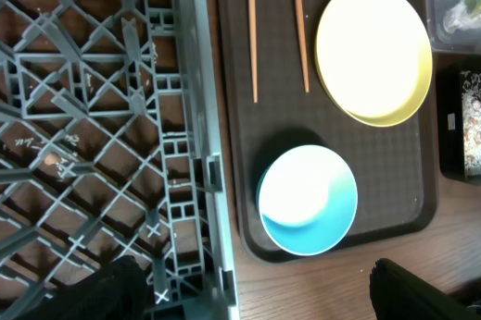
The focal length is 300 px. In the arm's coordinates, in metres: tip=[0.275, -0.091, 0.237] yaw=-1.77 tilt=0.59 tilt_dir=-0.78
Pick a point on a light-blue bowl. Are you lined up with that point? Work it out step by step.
Light-blue bowl: pixel (306, 195)
Spot straight below the gripper: (178, 204)
Error right in the picture ≈ 0.153 m
Error up in the picture ≈ 0.006 m
Picture right, in the arm's axes = (cos(yaw), sin(yaw)) = (cos(-1.77), sin(-1.77)) = (-0.198, -0.980)
Picture up, in the arm's axes = (-sin(yaw), cos(yaw)) = (0.980, -0.198)
Move = error right * picture right + error up * picture up = 0.153 * (-0.198, -0.980) + 0.006 * (0.980, -0.198) = (-0.024, -0.151) m
Goal = tip + move = (0.275, -0.091) + (-0.024, -0.151) = (0.251, -0.242) m
Distance to move = sqrt((-0.024)^2 + (-0.151)^2) = 0.153 m
Lined up (within 0.02 m)? 0.153 >= 0.02, so no
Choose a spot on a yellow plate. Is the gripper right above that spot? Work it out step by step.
Yellow plate: pixel (374, 61)
Spot straight below the gripper: (178, 204)
Error right in the picture ≈ 0.255 m
Error up in the picture ≈ 0.186 m
Picture right, in the arm's axes = (cos(yaw), sin(yaw)) = (cos(-1.77), sin(-1.77)) = (-0.198, -0.980)
Picture up, in the arm's axes = (-sin(yaw), cos(yaw)) = (0.980, -0.198)
Move = error right * picture right + error up * picture up = 0.255 * (-0.198, -0.980) + 0.186 * (0.980, -0.198) = (0.132, -0.287) m
Goal = tip + move = (0.275, -0.091) + (0.132, -0.287) = (0.407, -0.378) m
Distance to move = sqrt(0.132^2 + (-0.287)^2) = 0.316 m
Lined up (within 0.02 m)? 0.316 >= 0.02, so no
